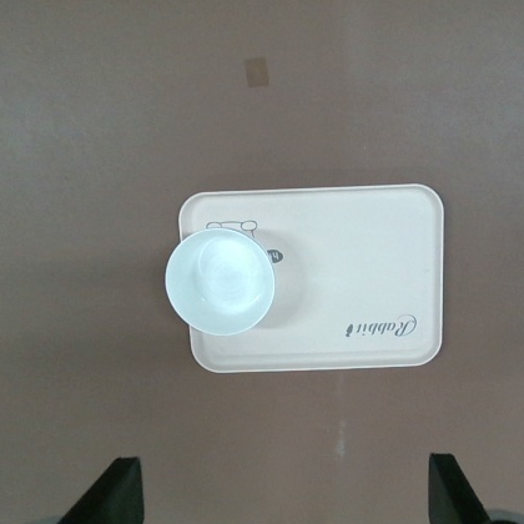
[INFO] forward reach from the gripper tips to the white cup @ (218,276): 0.406 meters
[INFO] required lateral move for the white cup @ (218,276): left
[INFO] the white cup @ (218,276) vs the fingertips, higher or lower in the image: higher
